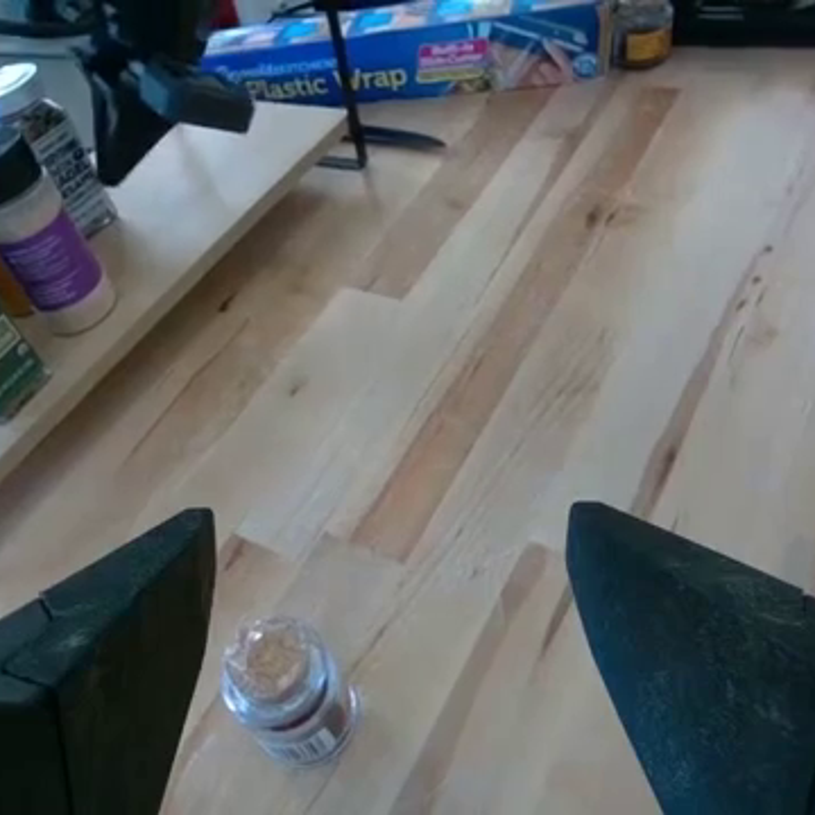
Moving at the same steady speed straight from the camera, which could the gripper reach last, the small jar seen at x=10, y=103 or the spice jar seen at x=288, y=693? Answer in JSON.
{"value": "the small jar"}
If a box is put right beside the small jar seen at x=10, y=103 on its right-hand side in the picture, is it horizontally closer to the spice jar seen at x=288, y=693 than the small jar seen at x=10, y=103 is? Answer in JSON.
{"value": "yes"}
Which side of the frame should the arm head for if it wants to touch the small jar seen at x=10, y=103: right or left? Answer in JSON.
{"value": "left"}
